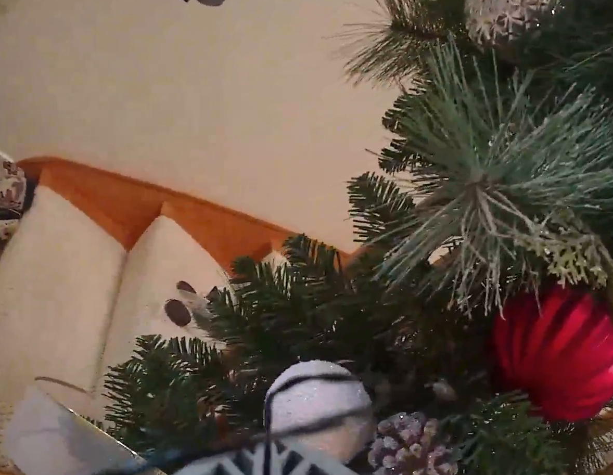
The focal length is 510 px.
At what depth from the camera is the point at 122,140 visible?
1622mm

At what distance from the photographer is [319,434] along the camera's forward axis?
0.284m

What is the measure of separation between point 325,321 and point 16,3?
4.727ft

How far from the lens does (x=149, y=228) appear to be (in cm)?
169.5

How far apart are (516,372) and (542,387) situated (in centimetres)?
1.5

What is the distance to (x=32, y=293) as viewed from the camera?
3.960ft

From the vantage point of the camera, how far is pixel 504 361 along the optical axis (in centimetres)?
26.2

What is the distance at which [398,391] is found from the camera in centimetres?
29.9

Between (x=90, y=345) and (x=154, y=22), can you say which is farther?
(x=154, y=22)

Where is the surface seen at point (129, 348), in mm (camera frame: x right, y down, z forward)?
(-393, 241, 1083)

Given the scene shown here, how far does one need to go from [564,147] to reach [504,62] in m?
0.177

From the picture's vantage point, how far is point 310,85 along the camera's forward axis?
1.664 metres

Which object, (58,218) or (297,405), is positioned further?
(58,218)

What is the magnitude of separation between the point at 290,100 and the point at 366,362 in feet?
4.753

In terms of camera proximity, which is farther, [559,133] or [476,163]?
[476,163]

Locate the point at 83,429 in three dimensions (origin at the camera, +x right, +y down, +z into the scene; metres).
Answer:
(-0.162, 0.138, 0.340)

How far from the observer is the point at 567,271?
0.699ft

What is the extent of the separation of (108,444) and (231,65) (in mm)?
1421

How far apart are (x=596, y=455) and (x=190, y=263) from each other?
141.8cm

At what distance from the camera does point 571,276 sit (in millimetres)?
215

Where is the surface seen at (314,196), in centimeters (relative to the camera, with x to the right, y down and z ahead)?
(3.0, -15.3, 184.7)

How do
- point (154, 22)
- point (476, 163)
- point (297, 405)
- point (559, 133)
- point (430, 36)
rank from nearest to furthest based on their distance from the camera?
1. point (559, 133)
2. point (476, 163)
3. point (297, 405)
4. point (430, 36)
5. point (154, 22)

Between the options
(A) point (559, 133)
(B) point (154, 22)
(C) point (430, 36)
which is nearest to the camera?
(A) point (559, 133)
